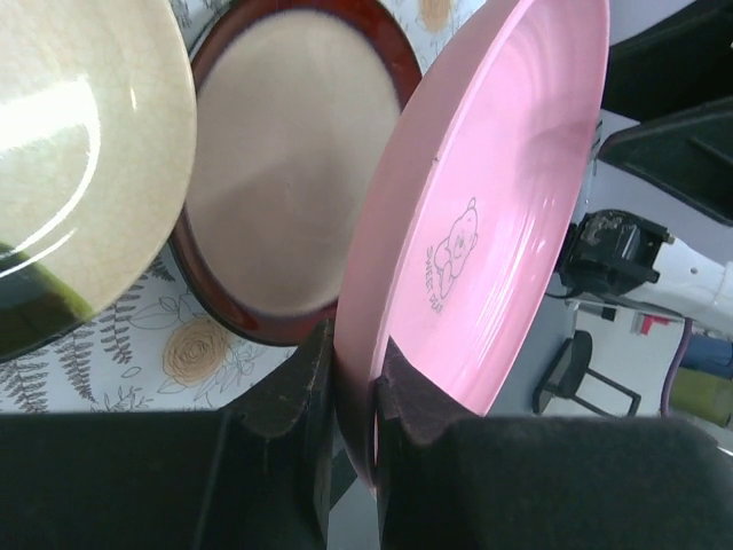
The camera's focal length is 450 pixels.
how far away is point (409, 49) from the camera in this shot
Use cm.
Around 27.6 centimetres.
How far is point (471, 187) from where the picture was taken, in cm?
Around 17.7 centimetres.
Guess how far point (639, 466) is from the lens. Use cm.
Around 3.1 centimetres.
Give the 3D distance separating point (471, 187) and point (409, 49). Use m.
Around 0.146 metres.
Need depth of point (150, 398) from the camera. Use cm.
Around 23.3 centimetres.
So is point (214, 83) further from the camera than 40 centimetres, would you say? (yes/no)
No.
